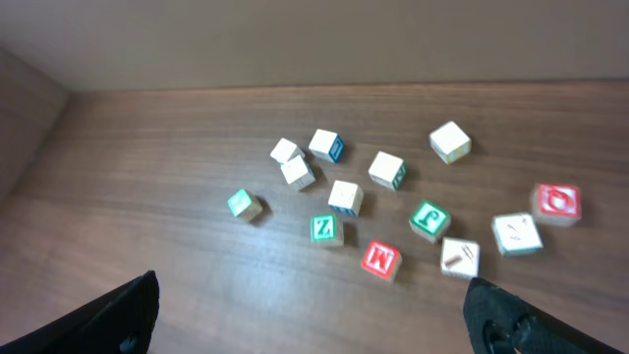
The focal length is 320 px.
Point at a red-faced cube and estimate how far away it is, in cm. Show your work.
Pixel: (383, 259)
Opposite edges: (365, 252), (397, 268)
Size in the image = √((397 − 365)² + (268 − 252)²) = 36 px
True size ≈ 3.4 cm
Depth = focal length × true size ÷ size in the image = 320 × 3.4 ÷ 36 = 30.2 cm
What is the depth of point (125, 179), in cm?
57.7
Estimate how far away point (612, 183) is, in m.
0.299
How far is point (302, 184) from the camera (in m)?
0.416
